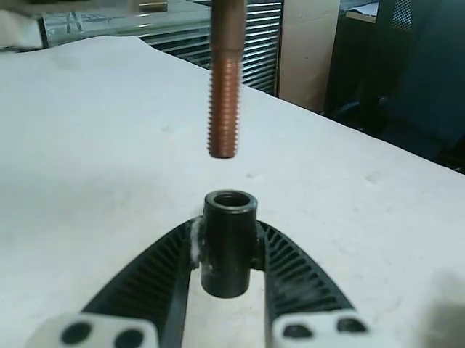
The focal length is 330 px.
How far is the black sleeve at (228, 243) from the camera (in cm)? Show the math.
Physical span ≈ 2.3 cm
Opposite edges: (198, 239), (256, 248)
Span in the image = √((256 − 198)² + (248 − 239)²) = 59 px
Depth = focal length × physical span / span in the image = 330 × 2.3 / 59 = 12.9 cm
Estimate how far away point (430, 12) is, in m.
0.425
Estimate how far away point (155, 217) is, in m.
0.287
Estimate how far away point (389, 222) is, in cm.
32.2
